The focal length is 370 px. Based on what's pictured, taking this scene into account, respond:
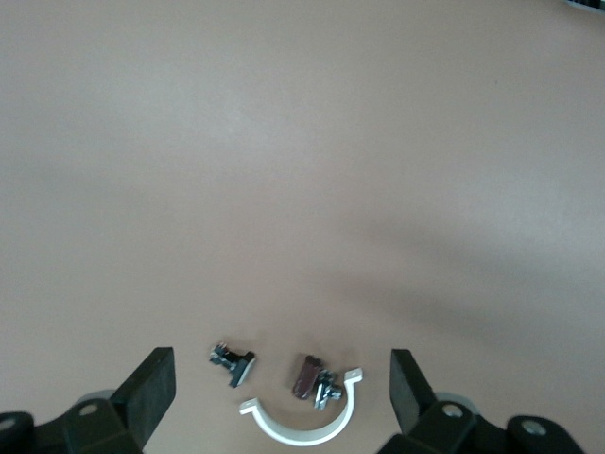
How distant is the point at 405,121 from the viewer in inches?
20.09

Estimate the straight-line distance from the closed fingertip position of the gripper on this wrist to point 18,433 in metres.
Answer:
0.095

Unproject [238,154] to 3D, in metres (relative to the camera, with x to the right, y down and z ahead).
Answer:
(-0.097, -0.111, 0.532)

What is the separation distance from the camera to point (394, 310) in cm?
55.1

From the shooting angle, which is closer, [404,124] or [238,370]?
[404,124]

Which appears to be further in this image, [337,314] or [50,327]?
[50,327]

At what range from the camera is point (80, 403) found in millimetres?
106

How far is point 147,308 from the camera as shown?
0.578 meters

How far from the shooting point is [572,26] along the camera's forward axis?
1.573 ft

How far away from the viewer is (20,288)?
1.924 feet

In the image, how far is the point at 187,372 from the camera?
1.933ft

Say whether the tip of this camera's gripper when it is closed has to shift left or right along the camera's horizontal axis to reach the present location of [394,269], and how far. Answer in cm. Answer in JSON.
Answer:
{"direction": "right", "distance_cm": 14.2}

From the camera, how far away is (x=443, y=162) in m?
0.515

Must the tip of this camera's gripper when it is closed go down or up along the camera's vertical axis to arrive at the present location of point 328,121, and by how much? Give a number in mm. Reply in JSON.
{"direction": "up", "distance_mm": 217}

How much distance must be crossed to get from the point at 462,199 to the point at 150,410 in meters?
0.493

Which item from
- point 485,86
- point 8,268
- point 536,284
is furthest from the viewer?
point 8,268

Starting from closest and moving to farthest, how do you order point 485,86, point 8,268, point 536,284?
point 485,86 < point 536,284 < point 8,268

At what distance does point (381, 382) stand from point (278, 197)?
328 millimetres

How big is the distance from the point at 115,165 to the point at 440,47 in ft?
1.624

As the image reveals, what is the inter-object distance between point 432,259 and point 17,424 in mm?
511

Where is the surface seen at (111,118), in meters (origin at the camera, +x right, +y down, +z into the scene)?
(-0.287, -0.166, 0.536)

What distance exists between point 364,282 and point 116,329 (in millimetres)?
402

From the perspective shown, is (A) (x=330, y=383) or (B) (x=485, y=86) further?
(A) (x=330, y=383)

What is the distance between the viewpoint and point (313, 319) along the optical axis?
56.2 cm

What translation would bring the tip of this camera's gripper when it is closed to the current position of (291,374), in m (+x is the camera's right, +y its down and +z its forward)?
(-0.012, 0.164, 0.413)

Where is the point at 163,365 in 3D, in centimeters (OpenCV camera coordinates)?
(-5.4, 5.1, 13.9)

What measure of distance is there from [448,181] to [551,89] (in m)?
0.180
